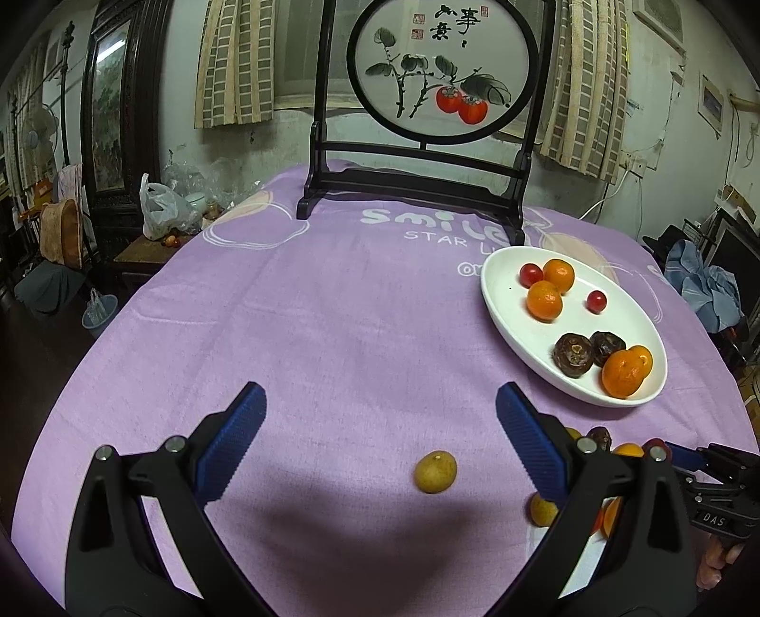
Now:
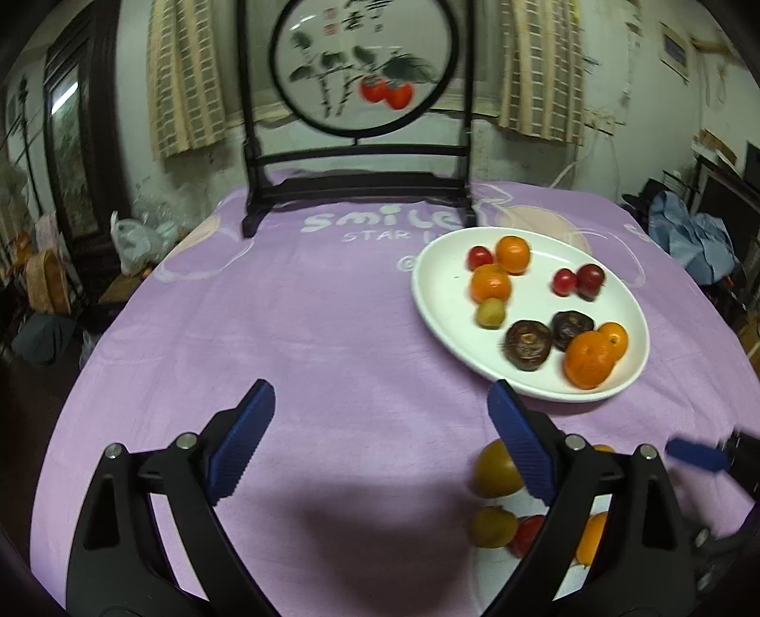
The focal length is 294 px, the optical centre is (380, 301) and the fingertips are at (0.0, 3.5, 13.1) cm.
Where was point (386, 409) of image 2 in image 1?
[458, 398]
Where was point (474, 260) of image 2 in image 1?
[527, 276]
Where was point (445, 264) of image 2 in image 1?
[502, 275]
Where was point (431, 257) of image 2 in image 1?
[492, 266]
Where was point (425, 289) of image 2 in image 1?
[491, 294]
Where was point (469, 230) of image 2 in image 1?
[523, 248]
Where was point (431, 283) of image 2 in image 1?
[494, 289]
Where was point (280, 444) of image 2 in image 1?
[357, 424]
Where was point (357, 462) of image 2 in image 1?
[432, 445]
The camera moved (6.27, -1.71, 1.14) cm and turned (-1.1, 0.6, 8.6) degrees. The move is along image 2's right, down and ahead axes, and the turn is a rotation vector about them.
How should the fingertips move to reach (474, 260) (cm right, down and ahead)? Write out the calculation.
Match in image 1: (527, 276)
Lens distortion: too large to triangulate
Estimated depth ~ 30.6 cm
Right of the camera ~ 10.3 cm
Down from the camera ~ -4.5 cm
Offset = (right, down, depth) - fingertips = (10.3, -4.5, 30.6) - (0.0, 3.5, 13.1) = (10.3, -8.0, 17.5) cm
If I closed now, would that point be between the fingertips? no
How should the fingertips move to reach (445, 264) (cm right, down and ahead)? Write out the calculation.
Match in image 1: (502, 275)
Lens distortion: too large to triangulate
Estimated depth ~ 31.5 cm
Right of the camera ~ 7.2 cm
Down from the camera ~ -4.1 cm
Offset = (right, down, depth) - fingertips = (7.2, -4.1, 31.5) - (0.0, 3.5, 13.1) = (7.2, -7.6, 18.4) cm
If I closed now, would that point be between the fingertips? no
